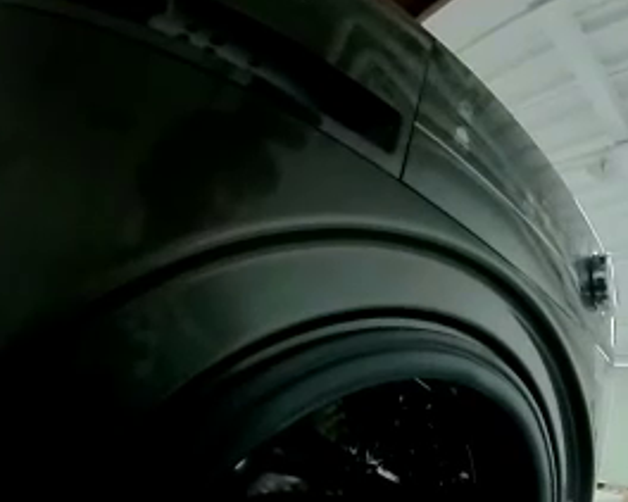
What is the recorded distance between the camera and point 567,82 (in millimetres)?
1754

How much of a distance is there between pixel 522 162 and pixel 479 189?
0.073 meters

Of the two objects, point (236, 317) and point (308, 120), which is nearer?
point (236, 317)

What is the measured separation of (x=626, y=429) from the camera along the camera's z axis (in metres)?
3.435

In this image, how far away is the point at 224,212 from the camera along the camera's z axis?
0.137 metres

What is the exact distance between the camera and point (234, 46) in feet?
0.517

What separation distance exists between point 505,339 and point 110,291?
214 millimetres

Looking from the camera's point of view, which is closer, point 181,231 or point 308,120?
point 181,231

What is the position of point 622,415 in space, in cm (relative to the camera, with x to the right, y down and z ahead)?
(445.6, 217.4, 360.0)

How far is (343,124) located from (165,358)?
0.122 meters

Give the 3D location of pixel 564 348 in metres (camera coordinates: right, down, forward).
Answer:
(0.192, 0.067, 0.226)

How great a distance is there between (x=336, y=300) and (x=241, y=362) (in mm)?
49

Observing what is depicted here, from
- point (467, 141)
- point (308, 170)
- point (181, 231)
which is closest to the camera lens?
point (181, 231)

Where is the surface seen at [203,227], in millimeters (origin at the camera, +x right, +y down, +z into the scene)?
(-39, -9, 133)

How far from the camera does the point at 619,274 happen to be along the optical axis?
9.466 feet

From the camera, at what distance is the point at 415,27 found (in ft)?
0.726

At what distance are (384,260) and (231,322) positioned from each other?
7.7 centimetres

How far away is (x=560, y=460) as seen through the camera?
0.723ft

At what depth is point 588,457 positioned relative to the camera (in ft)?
0.742

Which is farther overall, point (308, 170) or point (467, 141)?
point (467, 141)

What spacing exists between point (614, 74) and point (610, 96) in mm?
149

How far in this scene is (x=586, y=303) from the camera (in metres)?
0.271

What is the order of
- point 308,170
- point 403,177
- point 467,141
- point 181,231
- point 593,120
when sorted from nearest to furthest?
point 181,231, point 308,170, point 403,177, point 467,141, point 593,120
